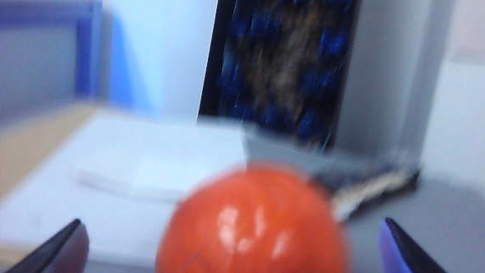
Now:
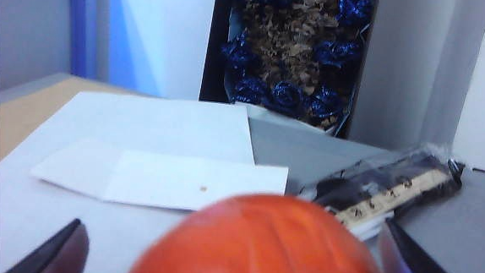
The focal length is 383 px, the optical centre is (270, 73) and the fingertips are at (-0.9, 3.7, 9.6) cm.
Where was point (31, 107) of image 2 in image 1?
[59, 129]
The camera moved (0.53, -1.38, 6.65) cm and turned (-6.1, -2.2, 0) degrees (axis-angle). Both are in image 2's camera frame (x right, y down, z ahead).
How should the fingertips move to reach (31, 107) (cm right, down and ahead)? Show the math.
Match in image 1: (59, 129)
Lens distortion: small
Without the rotation = (59, 129) rotated by (6.1, 2.2, 0) degrees = (80, 87)
Parallax in x = 80 - 31 = 49 px
Pixels from centre = 80 - 270 = -190 px
Depth = (focal length * move right - pixels from centre * move ahead) / parallax = (383 * 0.53 - (-190) * 6.65) / 49 = (202.99 - (-1263.5)) / 49 = 1466.49 / 49 = 29.9 cm
Right of the camera: about -18.5 cm
Down from the camera: about 2.7 cm
Offset = (right, down, depth) - fingertips = (-18.5, 2.7, 29.9) - (-0.9, 3.7, 9.6) = (-17.6, -1.0, 20.3) cm
Would the fingertips close on that exact spot? no
